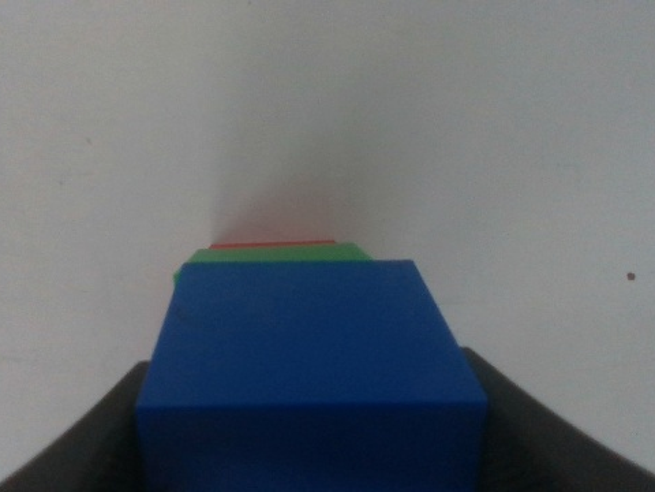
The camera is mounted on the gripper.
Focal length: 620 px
camera distance difference point [393, 115] vs point [374, 406]	5.7 in
range to point [119, 179]	9.4 in
distance from camera to point [528, 332]	10.1 in
point [374, 406] distance from point [491, 88]	7.1 in
point [491, 88] distance from viewpoint	9.8 in
